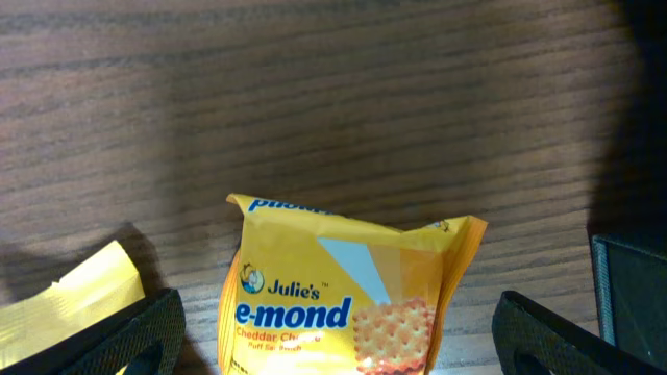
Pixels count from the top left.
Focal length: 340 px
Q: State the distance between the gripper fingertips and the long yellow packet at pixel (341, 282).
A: 0.7 cm
